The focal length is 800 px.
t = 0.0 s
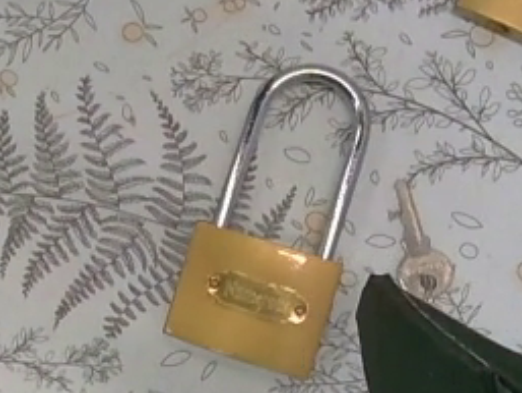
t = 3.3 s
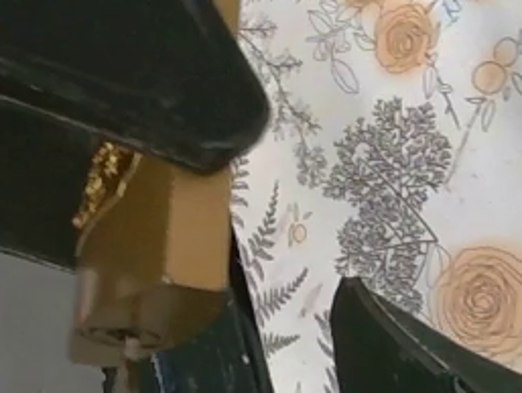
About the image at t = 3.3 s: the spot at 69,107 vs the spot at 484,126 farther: The spot at 484,126.
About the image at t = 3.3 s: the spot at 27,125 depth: 0.167 m.
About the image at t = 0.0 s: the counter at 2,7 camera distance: 0.326 m.
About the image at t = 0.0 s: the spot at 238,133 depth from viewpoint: 0.317 m.
